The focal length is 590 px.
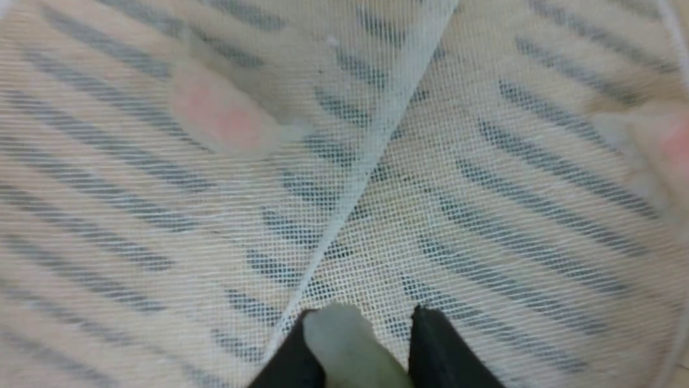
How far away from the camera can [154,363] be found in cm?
17.5

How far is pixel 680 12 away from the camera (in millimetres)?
170

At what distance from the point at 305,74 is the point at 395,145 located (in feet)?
0.114

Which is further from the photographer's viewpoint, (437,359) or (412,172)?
(412,172)

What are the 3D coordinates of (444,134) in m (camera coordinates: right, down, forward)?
(0.030, -0.018, 0.180)

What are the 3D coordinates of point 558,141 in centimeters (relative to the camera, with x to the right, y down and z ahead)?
(6.6, -1.6, 18.1)

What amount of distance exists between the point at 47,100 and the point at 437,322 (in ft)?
0.435

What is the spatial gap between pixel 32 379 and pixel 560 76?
17.8 cm

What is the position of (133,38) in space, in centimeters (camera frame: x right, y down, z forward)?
(-6.2, -4.6, 17.6)

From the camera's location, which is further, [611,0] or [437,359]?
[611,0]

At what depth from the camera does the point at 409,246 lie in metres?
0.179

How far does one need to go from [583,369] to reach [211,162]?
0.425ft

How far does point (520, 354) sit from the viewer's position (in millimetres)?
179

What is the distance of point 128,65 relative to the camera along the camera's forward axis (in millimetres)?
176

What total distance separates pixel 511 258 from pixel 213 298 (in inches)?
3.58

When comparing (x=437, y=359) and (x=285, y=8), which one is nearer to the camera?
(x=437, y=359)

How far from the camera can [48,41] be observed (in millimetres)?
174

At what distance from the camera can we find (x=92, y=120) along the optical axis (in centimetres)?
17.6

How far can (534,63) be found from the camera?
0.180 meters

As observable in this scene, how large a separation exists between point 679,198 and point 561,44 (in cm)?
5.8

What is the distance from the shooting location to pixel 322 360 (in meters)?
0.093
